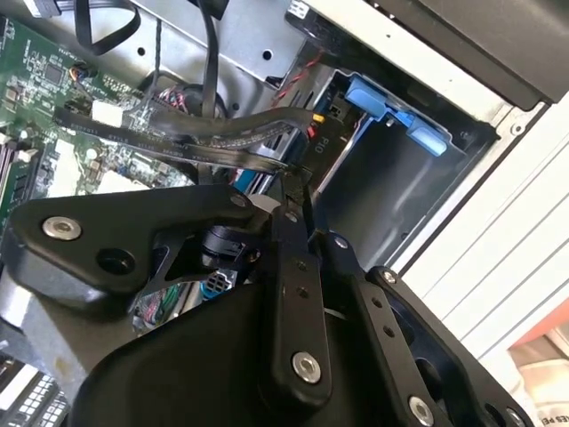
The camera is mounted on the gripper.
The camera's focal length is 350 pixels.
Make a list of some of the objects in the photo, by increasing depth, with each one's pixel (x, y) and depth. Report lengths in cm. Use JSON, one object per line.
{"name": "black plastic panel", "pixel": [519, 49], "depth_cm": 12.0}
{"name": "blue plastic latch", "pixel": [369, 98], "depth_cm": 13.6}
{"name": "black plastic panel", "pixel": [388, 183], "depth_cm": 21.2}
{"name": "green circuit board", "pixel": [39, 158], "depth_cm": 29.0}

